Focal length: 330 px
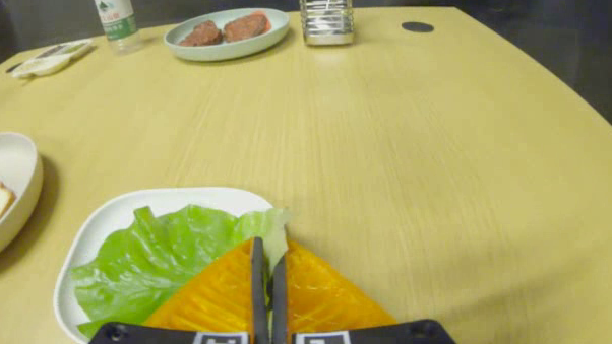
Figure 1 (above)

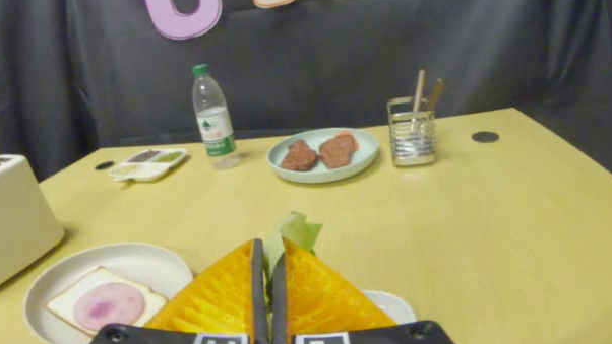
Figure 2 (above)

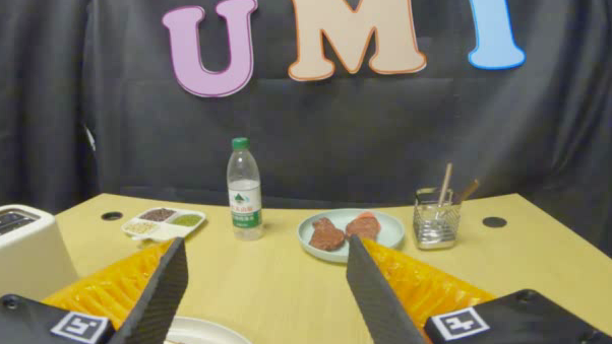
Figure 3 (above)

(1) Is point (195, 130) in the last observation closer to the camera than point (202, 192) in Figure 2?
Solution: Nope.
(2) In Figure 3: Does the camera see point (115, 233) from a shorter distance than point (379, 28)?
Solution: Yep.
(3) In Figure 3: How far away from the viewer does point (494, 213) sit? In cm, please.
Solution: 69.6
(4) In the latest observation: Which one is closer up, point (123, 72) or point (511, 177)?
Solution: point (511, 177)
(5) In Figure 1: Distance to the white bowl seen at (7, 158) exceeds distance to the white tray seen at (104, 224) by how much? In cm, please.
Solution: 5.7
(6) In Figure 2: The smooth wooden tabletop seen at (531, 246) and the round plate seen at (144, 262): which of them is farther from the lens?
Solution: round plate
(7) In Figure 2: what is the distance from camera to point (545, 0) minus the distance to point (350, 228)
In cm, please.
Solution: 15.0
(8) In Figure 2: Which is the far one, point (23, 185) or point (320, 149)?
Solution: point (320, 149)
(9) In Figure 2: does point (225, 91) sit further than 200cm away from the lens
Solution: Nope.
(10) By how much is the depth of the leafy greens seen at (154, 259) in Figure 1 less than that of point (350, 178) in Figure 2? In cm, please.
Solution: 39.5
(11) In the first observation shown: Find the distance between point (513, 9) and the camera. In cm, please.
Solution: 62.2
